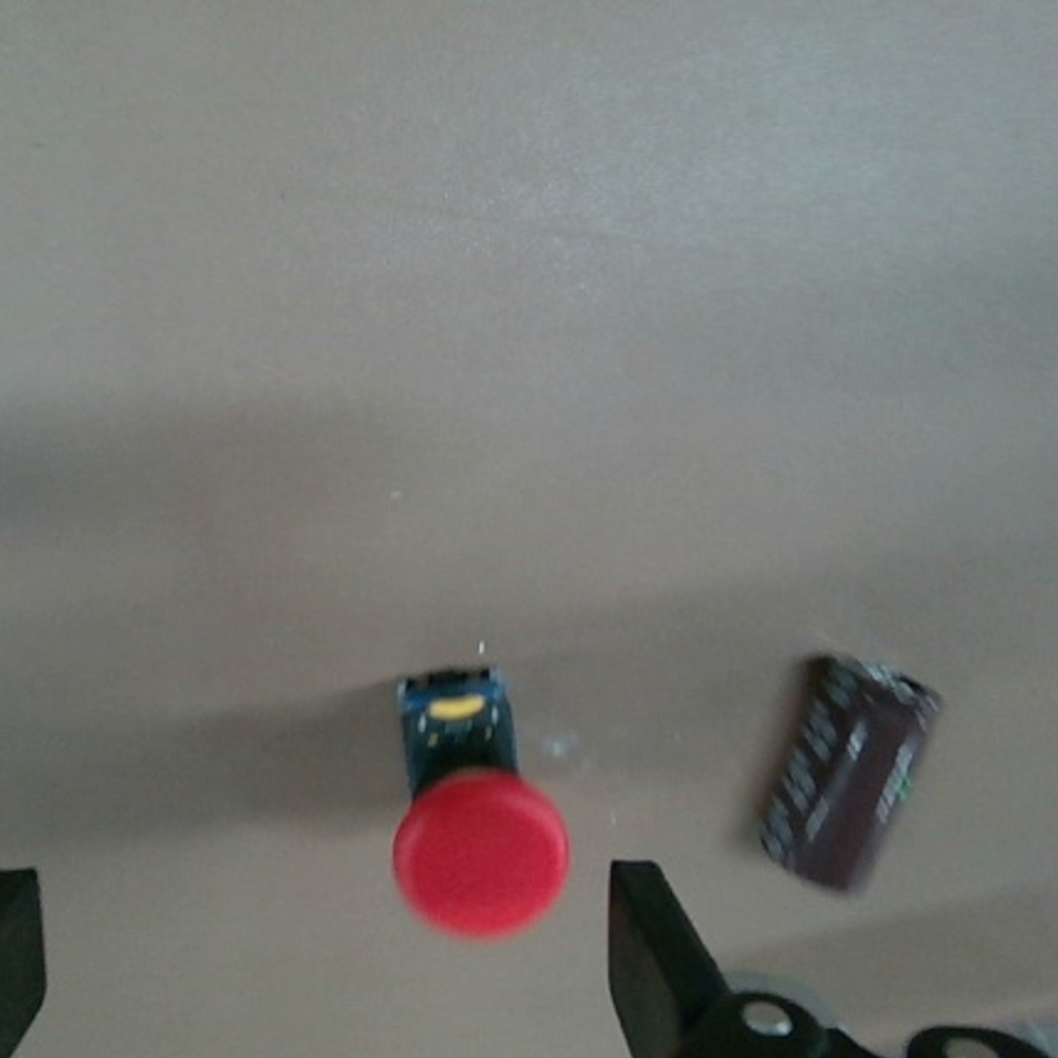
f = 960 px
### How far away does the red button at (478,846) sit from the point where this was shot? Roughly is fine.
21cm

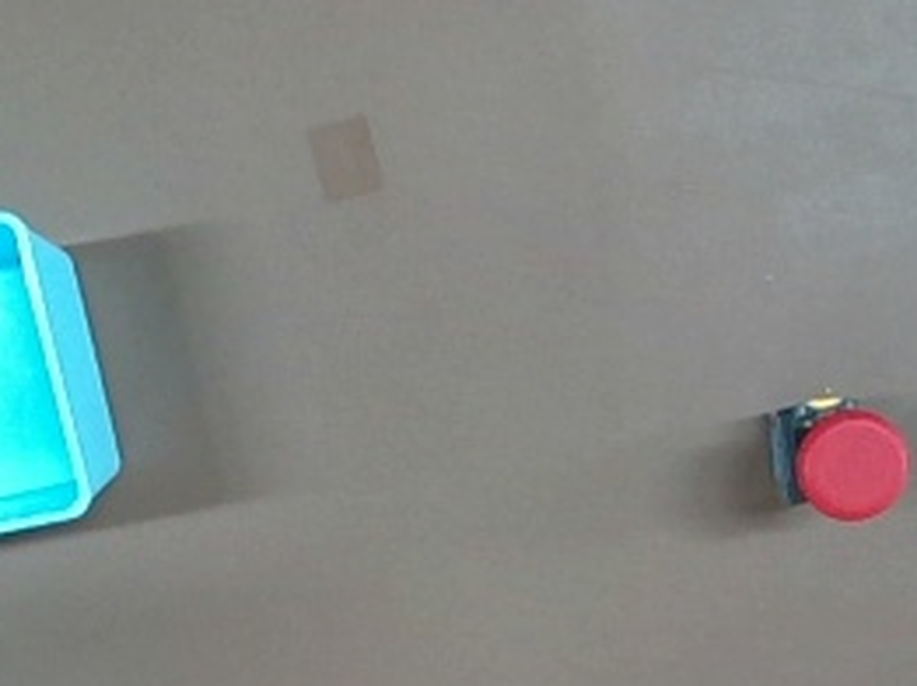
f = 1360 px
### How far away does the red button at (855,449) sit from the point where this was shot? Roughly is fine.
47cm

